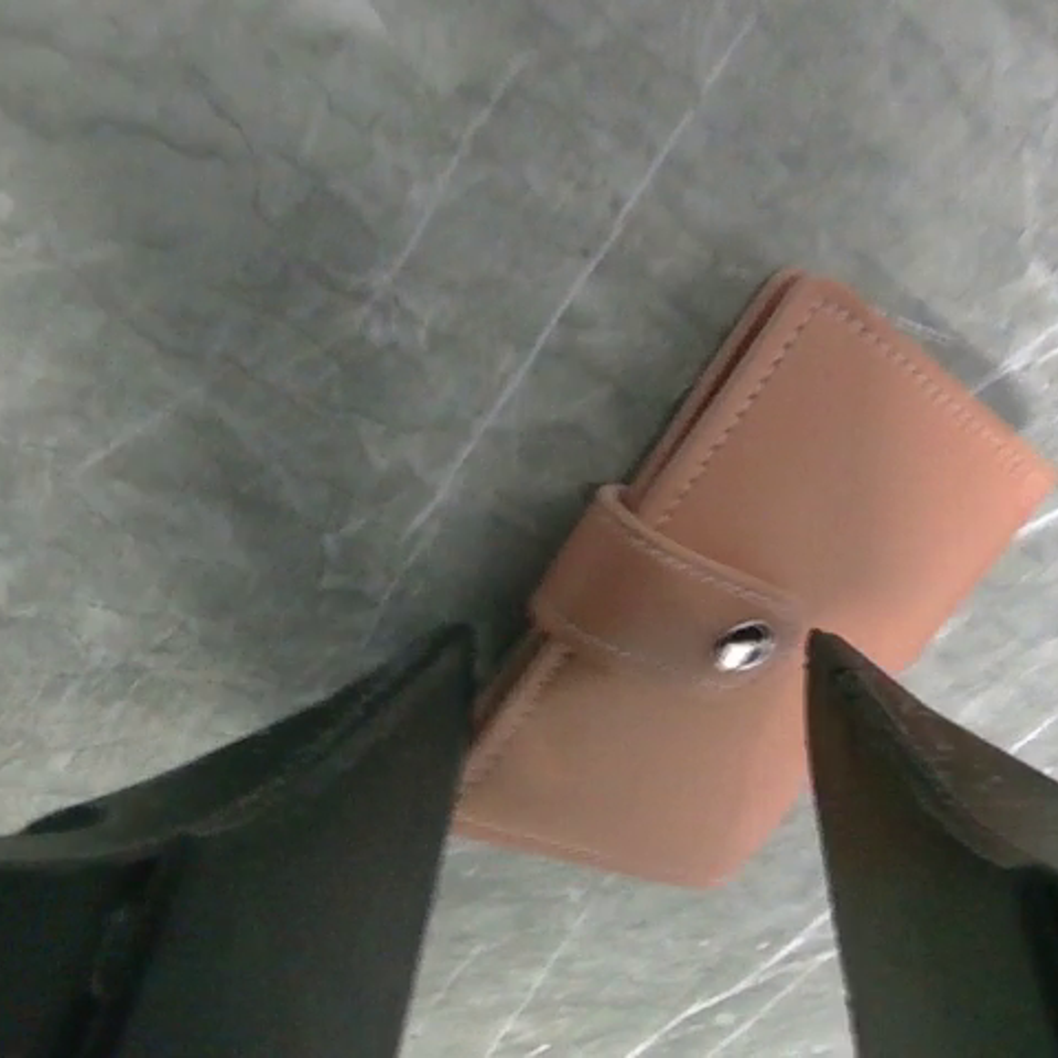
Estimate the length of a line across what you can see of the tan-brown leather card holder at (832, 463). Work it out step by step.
Physical span ≈ 10.8 cm
Edges: (530, 852), (934, 359)
Apparent span = √((934 - 530)² + (852 - 359)²) = 637 px
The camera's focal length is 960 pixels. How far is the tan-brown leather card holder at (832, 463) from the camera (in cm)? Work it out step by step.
Depth = focal length · physical span / apparent span = 960 · 10.8 / 637 = 16.3 cm
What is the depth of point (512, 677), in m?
0.15
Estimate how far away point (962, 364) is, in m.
0.17
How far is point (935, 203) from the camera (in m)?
0.15
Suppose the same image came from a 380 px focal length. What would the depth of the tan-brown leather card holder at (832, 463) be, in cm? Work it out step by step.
Depth = focal length · physical span / apparent span = 380 · 10.8 / 637 = 6.4 cm
